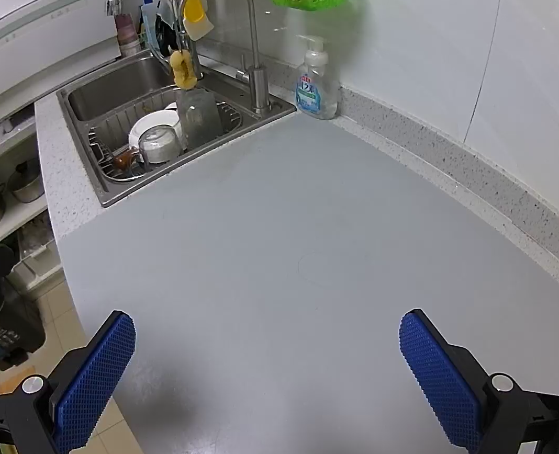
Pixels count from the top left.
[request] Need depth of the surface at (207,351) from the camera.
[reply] ~291 mm
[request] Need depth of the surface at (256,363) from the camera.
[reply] ~285 mm
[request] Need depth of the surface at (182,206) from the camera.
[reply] ~426 mm
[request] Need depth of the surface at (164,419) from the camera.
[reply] ~237 mm
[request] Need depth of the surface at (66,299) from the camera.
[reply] ~1200 mm
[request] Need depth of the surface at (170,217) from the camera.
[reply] ~412 mm
